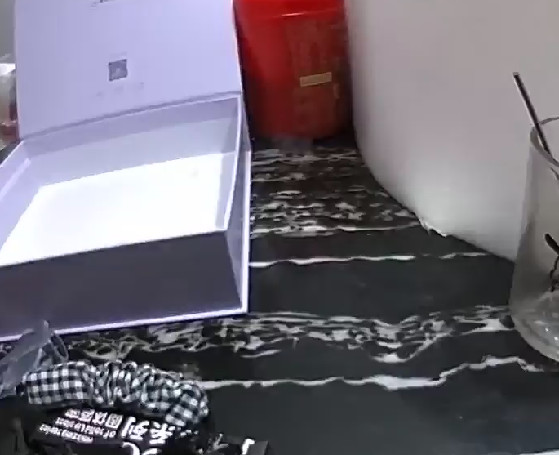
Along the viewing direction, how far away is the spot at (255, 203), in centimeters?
Maybe 39.9 cm.
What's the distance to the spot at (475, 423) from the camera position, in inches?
It's roughly 8.4 in from the lens.
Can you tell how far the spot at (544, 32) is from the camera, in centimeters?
The depth is 22.7 cm.
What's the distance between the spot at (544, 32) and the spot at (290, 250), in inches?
approx 8.4 in
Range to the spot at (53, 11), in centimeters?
44.2 cm or so.
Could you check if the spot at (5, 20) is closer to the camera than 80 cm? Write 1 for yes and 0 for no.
1
